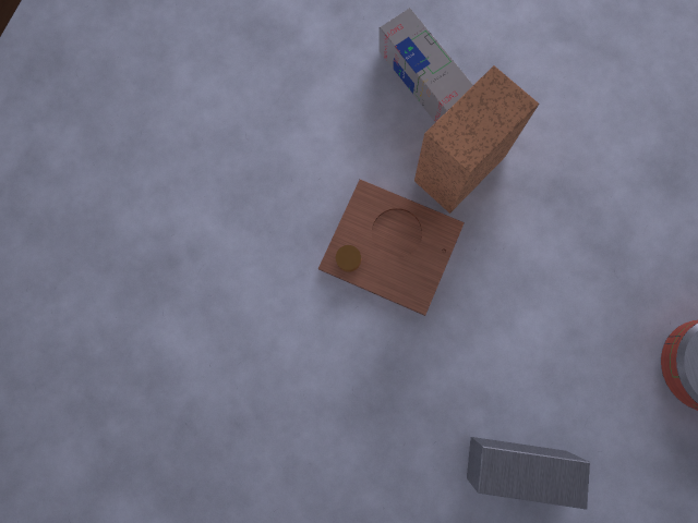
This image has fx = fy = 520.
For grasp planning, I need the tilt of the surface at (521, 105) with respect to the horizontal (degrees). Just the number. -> 0
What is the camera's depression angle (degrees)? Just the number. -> 79
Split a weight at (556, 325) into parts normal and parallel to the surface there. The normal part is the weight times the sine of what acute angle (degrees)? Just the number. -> 90
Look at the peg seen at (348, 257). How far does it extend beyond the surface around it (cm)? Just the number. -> 1.2
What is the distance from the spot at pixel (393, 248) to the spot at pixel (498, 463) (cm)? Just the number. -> 21.2
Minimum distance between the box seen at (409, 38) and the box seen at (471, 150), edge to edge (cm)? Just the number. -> 1.3
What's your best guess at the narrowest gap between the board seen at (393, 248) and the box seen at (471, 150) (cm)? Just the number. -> 0.5
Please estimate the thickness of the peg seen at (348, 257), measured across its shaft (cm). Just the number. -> 2.4
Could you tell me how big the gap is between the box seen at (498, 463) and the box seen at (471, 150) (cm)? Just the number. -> 21.2
